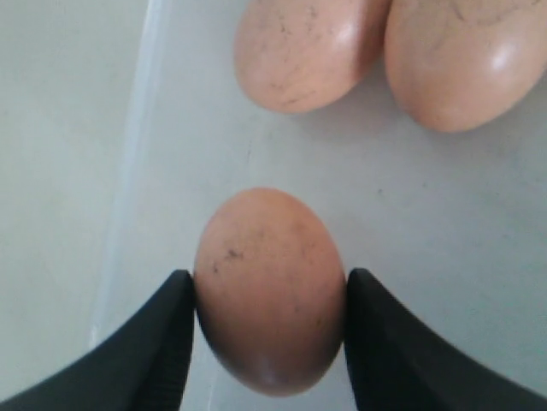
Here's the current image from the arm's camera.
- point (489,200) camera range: 132 mm
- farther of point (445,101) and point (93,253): point (93,253)
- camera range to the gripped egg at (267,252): 103 mm
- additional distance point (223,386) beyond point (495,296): 41 mm
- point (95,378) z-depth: 70 mm
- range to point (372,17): 119 mm
